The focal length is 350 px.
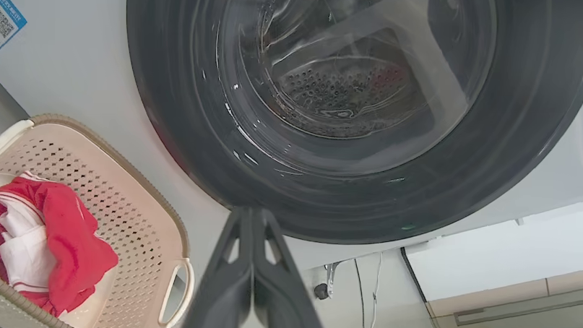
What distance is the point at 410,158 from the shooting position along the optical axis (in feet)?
1.445

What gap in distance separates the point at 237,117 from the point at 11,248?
288 millimetres

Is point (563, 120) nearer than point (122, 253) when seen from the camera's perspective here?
Yes

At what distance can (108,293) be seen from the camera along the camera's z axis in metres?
0.499

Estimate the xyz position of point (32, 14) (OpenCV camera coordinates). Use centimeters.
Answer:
(-30.7, -18.0, 39.7)

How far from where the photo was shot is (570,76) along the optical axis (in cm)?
33.8

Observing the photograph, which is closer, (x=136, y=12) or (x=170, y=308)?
(x=136, y=12)

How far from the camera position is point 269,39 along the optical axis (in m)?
0.429

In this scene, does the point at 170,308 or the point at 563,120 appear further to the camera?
the point at 170,308

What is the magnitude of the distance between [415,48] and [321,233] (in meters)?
0.250

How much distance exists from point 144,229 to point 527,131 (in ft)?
1.653

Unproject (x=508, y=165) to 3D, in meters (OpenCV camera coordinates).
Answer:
(0.232, 0.003, 0.396)

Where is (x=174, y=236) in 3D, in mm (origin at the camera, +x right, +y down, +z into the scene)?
(-176, 111, 517)

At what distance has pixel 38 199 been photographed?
40.1 cm

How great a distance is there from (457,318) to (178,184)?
436.0 cm

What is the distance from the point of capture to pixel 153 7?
1.169ft

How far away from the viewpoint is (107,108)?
45.3cm

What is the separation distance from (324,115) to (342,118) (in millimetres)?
23

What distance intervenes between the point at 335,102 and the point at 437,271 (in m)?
3.687

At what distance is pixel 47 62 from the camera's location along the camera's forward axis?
0.427m

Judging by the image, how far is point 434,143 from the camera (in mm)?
430
